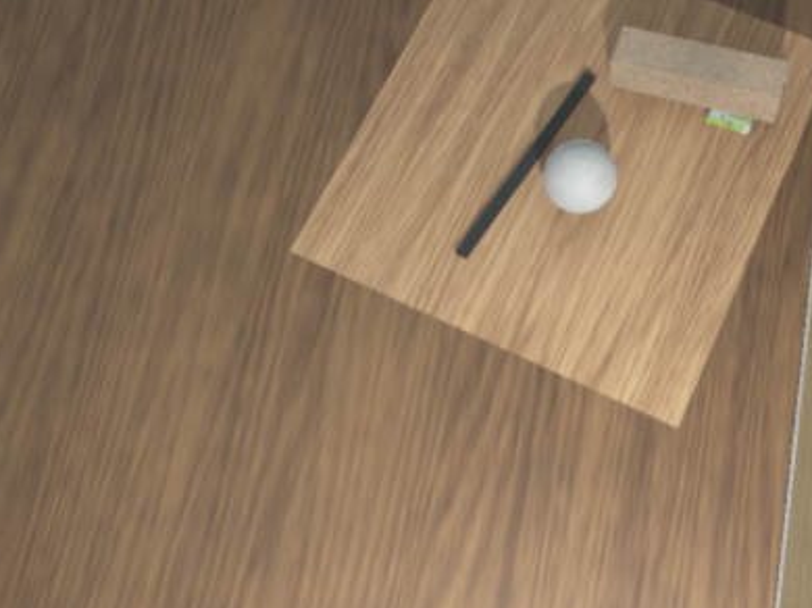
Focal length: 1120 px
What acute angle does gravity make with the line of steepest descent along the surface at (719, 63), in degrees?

82

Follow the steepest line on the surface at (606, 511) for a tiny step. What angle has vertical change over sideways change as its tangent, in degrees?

0

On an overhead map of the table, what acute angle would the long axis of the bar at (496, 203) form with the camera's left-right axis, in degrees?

55

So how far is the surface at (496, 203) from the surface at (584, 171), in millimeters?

95

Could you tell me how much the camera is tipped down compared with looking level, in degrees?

71

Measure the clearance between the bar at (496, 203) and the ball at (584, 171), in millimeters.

22

